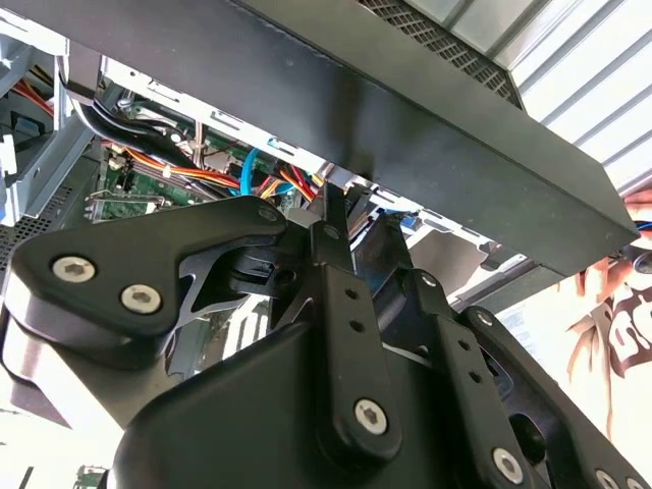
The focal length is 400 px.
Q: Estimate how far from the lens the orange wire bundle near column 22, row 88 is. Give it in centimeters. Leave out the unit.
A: 26.7
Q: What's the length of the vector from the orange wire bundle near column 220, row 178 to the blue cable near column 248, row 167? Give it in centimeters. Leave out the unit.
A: 8.2
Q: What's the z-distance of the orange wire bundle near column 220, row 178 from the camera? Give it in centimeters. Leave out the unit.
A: 27.7
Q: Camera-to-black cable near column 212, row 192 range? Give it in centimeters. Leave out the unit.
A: 30.1
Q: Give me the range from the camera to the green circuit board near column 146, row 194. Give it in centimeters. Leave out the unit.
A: 39.9
